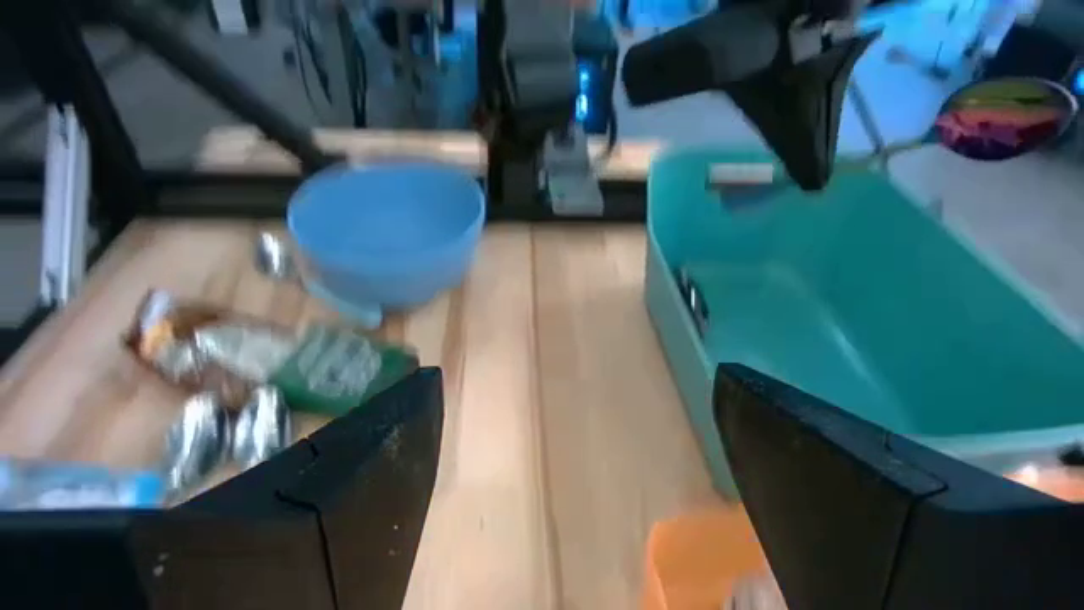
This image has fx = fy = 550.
[request] Suppose a robot drags the green packet at (341, 366) a little to the right. Relative to the image, is that toward the centre or away from the centre?
[reply] toward the centre
[request] Pushed sideways the short way to the frame's border, which border does the green packet at (341, 366) hit, left or right?
[reply] left
